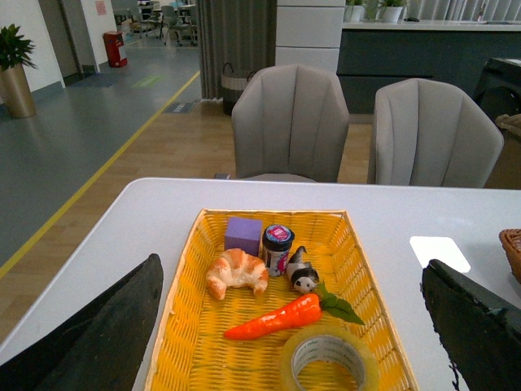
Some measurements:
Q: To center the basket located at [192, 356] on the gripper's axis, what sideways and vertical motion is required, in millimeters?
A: left: 95 millimeters, down: 312 millimeters
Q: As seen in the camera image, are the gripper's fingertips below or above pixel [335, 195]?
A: below
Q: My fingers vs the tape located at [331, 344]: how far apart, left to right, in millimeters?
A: right: 80 millimeters
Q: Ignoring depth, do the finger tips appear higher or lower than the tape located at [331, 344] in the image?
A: higher
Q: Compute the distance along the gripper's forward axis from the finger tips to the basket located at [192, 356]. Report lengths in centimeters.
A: 18.2 centimeters
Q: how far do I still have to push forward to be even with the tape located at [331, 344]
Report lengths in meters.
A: 0.180 meters
